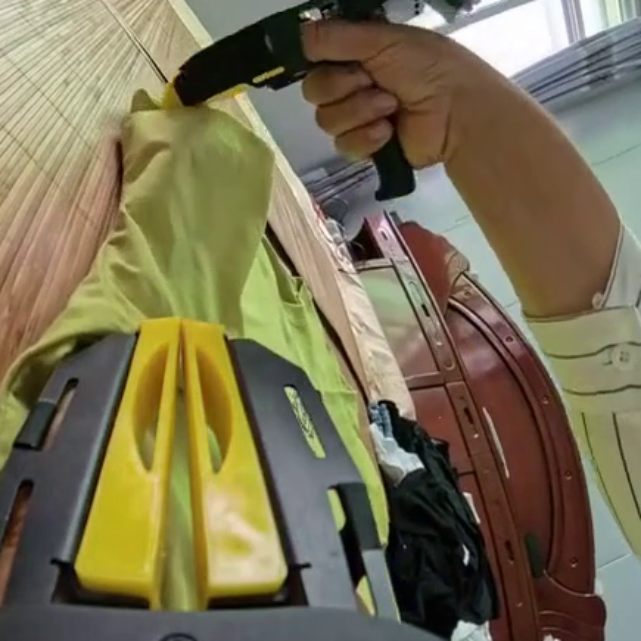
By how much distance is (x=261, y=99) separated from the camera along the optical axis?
195.5 centimetres

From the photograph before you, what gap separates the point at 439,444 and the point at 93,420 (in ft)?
4.466

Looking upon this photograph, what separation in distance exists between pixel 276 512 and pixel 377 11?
0.230m

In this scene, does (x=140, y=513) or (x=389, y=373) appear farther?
(x=389, y=373)

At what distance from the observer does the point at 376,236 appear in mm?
2064

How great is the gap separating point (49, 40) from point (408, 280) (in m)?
1.727

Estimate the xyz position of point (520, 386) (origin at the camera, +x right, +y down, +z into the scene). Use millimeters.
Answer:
(769, 234, 1527)

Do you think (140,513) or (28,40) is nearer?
(140,513)

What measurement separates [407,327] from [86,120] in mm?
1554

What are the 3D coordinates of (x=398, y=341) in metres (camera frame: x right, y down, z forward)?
(0.305, 0.076, 1.640)

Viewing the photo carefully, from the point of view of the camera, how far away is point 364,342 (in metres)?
1.394

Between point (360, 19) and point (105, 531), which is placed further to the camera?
point (360, 19)

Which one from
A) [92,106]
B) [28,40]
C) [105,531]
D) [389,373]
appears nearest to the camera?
[105,531]

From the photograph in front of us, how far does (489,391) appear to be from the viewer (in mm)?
1551

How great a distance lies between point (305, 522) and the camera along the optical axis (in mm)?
70

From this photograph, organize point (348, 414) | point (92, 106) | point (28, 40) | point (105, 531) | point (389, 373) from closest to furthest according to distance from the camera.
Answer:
1. point (105, 531)
2. point (28, 40)
3. point (92, 106)
4. point (348, 414)
5. point (389, 373)

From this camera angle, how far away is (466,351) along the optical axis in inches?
65.96

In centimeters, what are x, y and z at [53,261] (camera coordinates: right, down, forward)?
(-10.5, -2.5, 14.2)

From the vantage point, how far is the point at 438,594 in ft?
2.159

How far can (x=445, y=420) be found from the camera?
1.419m

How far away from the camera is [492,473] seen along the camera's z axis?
1.293m

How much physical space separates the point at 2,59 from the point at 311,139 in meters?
2.195

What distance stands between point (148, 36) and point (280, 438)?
553 millimetres
